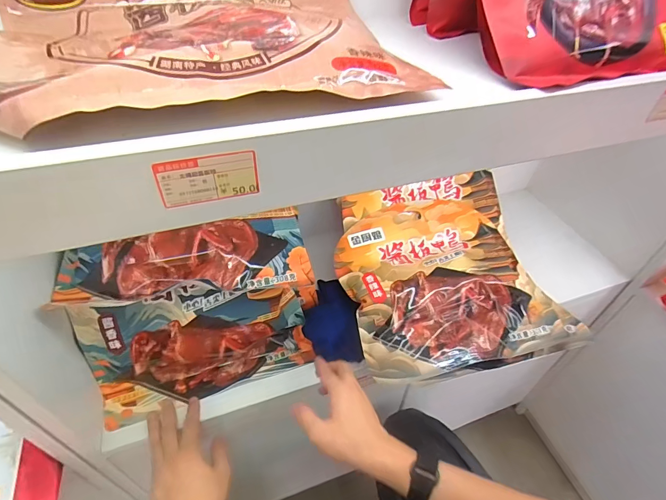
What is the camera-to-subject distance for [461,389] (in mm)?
1339

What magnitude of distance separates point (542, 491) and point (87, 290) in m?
1.369

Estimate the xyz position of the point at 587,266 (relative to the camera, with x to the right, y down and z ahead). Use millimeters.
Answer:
(575, 37, 864)

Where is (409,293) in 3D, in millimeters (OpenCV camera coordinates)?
(116, 67, 579)

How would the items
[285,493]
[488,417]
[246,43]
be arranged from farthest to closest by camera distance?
[488,417]
[285,493]
[246,43]

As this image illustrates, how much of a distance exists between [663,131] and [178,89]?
69.7cm

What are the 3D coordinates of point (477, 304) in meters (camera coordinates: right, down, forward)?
(0.223, 0.084, 0.588)

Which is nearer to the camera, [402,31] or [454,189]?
[402,31]

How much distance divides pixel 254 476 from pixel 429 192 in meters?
0.705

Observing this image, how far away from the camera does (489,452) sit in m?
1.294

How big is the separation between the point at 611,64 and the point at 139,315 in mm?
622

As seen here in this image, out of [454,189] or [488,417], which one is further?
[488,417]

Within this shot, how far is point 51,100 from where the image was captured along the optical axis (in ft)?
0.817

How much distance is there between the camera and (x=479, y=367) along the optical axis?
0.536 m

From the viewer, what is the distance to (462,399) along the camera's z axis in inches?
52.88

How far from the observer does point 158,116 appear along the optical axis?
268mm

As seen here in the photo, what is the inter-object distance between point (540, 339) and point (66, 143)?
62.5 cm

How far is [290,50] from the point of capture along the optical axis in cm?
31.1

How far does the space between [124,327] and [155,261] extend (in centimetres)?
9.9

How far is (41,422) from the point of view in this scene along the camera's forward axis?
39.6 centimetres

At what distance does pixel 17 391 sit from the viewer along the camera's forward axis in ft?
1.176

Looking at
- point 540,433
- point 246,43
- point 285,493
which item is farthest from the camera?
point 540,433

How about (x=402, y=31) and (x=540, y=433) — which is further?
(x=540, y=433)
